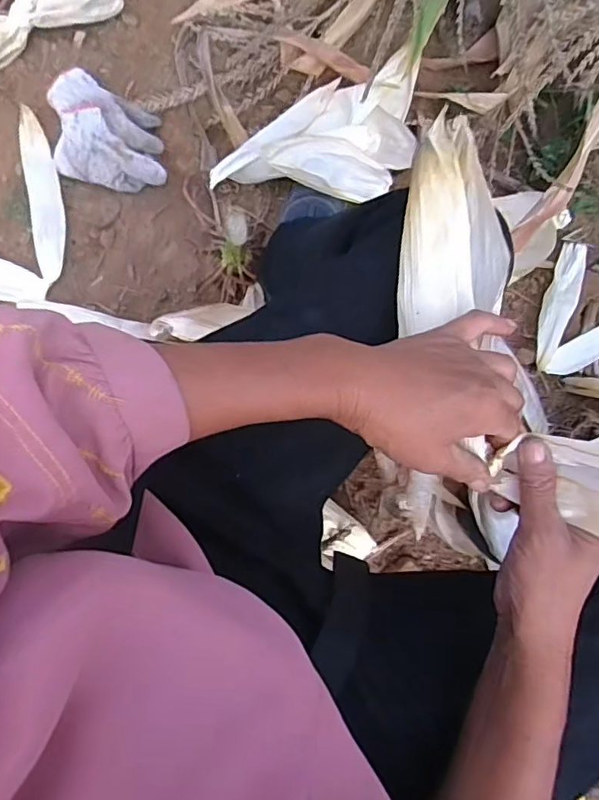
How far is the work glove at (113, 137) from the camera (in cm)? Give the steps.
Edge pixels: (84, 70), (84, 182)
Real size ≈ 15.0 cm
Size in pixels = 182 - 70 = 112 px
Focal length ≈ 570 px
Depth = focal length × real size / size in pixels = 570 × 15.0 / 112 = 76.3 cm
